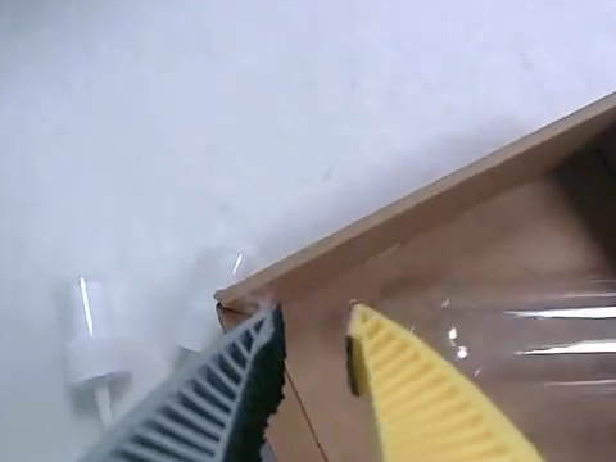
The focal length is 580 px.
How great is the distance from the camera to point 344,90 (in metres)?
0.223

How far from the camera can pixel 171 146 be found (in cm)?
22.8

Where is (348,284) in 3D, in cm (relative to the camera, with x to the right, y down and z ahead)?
(1.5, 2.0, 21.7)

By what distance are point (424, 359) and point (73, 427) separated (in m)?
0.161

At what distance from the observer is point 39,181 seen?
23.1 cm

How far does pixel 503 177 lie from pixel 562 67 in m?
0.055

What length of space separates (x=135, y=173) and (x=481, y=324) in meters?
0.143

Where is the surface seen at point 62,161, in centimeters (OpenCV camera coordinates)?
(-9.8, -2.8, 23.1)

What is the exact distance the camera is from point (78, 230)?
22.8 centimetres

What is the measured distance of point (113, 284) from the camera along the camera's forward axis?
0.225m

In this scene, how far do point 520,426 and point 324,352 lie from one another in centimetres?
7.4

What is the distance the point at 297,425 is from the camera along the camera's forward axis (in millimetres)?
206

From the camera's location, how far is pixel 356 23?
8.81 inches

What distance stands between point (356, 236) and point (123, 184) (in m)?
0.104

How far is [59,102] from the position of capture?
23.3 cm

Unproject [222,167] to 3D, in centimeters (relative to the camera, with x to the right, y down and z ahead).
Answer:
(-3.3, -2.5, 22.6)

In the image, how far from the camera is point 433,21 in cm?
22.1

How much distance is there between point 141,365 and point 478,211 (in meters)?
0.138
